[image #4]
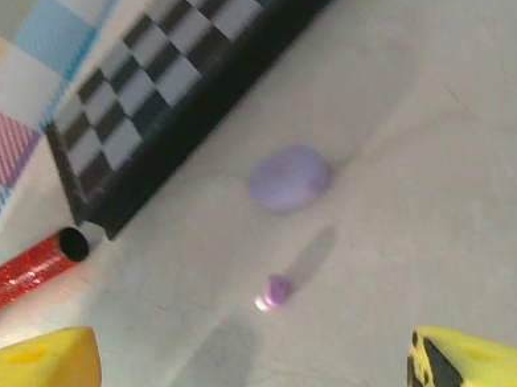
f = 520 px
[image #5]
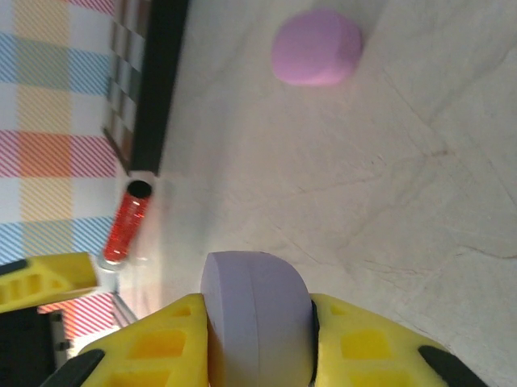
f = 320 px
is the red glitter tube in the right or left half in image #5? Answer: left
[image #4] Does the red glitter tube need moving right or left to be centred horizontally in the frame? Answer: right
